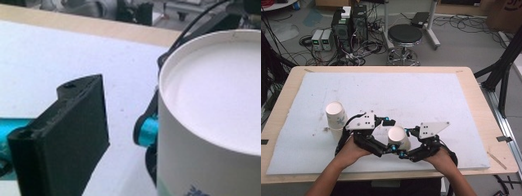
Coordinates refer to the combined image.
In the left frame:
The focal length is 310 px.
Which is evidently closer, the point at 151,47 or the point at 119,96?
the point at 119,96

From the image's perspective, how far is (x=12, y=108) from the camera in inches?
14.03

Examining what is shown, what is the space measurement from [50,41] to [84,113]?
423 millimetres

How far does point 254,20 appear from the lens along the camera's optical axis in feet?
0.520

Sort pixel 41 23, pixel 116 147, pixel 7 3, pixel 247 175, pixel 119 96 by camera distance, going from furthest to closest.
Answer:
pixel 7 3 > pixel 41 23 > pixel 119 96 > pixel 116 147 > pixel 247 175

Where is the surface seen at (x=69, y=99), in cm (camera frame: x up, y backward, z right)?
(0.0, -8.8, -1.6)

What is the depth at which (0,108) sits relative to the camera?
1.171 feet

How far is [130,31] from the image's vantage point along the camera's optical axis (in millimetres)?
548

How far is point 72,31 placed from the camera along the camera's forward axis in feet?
1.774

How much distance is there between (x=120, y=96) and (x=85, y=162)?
0.281 meters

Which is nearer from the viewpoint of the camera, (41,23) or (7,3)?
(41,23)

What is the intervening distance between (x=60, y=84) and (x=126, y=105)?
9.1 cm

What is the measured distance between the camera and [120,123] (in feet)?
1.084

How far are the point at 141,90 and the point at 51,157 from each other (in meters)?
0.308

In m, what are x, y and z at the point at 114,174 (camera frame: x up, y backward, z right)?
(-0.065, -0.274, -0.012)

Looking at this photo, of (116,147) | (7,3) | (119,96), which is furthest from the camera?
(7,3)

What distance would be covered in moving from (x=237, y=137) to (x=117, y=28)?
51.1cm

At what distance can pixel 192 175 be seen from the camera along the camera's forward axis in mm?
76

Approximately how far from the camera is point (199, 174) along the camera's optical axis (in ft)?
0.241

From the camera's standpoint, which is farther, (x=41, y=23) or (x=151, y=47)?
(x=41, y=23)

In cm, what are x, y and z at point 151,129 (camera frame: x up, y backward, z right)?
(-1.5, -14.8, 1.1)

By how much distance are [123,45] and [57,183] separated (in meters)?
0.417

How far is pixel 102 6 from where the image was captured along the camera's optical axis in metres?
1.895
